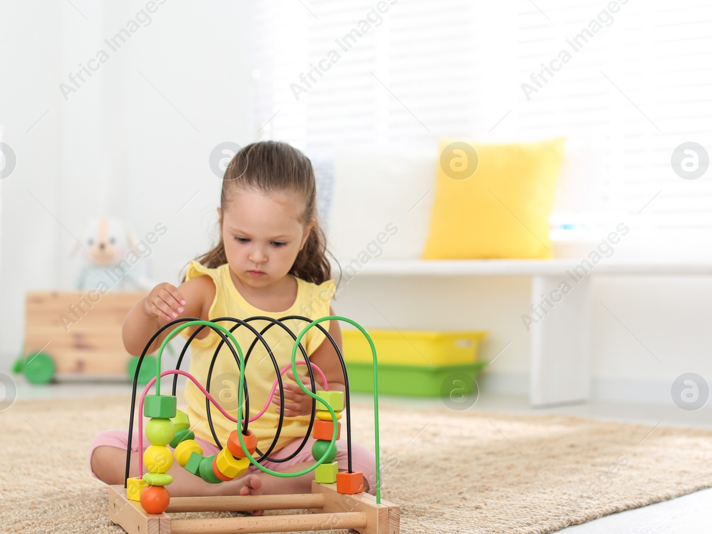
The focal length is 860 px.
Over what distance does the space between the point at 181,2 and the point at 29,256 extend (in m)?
1.13

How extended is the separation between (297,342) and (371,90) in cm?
218

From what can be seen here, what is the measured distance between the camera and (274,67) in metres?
3.14

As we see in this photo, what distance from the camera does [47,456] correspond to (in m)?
1.41

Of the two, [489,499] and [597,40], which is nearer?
[489,499]

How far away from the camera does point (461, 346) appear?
253 cm

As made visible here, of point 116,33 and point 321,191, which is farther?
point 116,33

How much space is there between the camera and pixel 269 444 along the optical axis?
1090 millimetres

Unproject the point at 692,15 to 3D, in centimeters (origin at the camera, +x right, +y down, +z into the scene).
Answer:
(92, -69, 238)

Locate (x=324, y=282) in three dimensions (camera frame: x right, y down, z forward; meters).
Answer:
(-0.04, 0.02, 1.18)

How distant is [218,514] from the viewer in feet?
3.39

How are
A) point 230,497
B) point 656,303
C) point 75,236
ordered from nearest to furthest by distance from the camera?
1. point 230,497
2. point 656,303
3. point 75,236

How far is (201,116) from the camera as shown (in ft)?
10.6

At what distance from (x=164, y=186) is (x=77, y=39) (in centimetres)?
66

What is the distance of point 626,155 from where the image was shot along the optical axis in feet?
8.10

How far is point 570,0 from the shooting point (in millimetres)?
2555

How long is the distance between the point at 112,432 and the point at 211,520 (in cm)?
31

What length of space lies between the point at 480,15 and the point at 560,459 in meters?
1.71

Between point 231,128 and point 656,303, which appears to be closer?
point 656,303

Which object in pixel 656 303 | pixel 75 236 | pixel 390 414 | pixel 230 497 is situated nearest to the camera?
pixel 230 497

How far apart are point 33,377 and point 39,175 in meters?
0.93

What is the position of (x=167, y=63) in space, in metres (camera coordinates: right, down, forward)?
(-0.72, -0.78, 3.28)

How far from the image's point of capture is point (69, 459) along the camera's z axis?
1391mm
